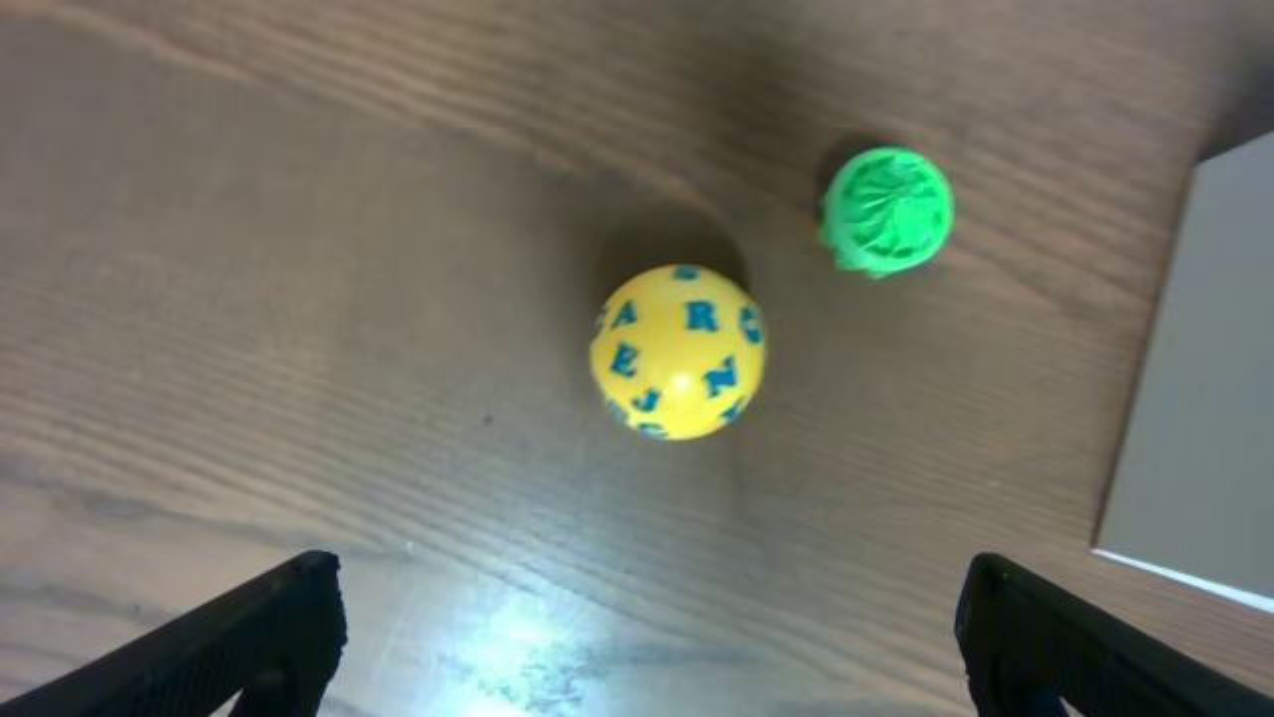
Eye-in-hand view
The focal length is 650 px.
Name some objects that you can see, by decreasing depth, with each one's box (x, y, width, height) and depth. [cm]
1. green bottle cap: [822, 147, 132, 132], 26.5 cm
2. gray box: [1095, 133, 179, 478], 24.2 cm
3. yellow ball: [591, 265, 175, 175], 22.0 cm

